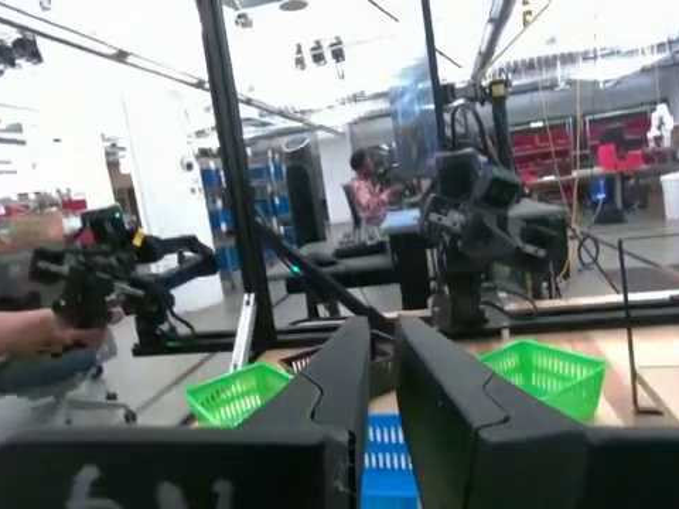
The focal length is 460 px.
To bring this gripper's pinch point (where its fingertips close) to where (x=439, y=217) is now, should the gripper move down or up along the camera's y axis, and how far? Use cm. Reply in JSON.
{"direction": "up", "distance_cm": 6.9}

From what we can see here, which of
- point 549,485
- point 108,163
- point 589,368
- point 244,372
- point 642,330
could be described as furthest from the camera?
point 108,163

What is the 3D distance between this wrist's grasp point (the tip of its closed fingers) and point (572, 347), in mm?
642

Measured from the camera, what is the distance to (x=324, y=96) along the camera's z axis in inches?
148.99

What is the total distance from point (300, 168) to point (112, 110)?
8.439ft

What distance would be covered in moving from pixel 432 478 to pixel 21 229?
351.9cm

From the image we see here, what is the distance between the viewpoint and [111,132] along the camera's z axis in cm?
366.1

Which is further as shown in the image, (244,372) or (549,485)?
(244,372)

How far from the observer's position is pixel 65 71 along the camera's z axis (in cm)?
347.6

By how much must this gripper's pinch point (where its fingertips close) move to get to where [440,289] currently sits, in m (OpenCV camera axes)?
(0.160, 0.040, 0.667)

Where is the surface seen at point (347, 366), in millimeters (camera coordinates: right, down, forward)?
(1, 19, 77)

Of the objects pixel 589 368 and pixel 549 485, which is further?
pixel 589 368

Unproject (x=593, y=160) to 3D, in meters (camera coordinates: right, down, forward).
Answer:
(1.946, -0.721, 3.499)

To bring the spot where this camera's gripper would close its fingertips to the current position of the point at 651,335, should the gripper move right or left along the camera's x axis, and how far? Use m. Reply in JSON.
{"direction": "right", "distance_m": 0.436}

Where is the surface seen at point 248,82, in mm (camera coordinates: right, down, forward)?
(-752, -1417, 3778)

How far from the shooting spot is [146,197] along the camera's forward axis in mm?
3585

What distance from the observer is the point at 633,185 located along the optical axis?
348.6cm

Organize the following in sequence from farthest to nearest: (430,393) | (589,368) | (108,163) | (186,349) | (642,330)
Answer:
(108,163), (186,349), (642,330), (589,368), (430,393)

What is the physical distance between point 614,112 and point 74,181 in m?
4.148

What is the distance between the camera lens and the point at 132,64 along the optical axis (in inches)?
144.03

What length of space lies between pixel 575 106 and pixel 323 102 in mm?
1955

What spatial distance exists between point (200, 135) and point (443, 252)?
3.615m

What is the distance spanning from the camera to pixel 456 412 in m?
0.065

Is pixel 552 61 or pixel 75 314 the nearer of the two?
pixel 75 314

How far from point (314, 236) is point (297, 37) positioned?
2.481 m

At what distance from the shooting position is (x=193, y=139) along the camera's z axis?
3.895 m

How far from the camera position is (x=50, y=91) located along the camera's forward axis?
11.247 ft
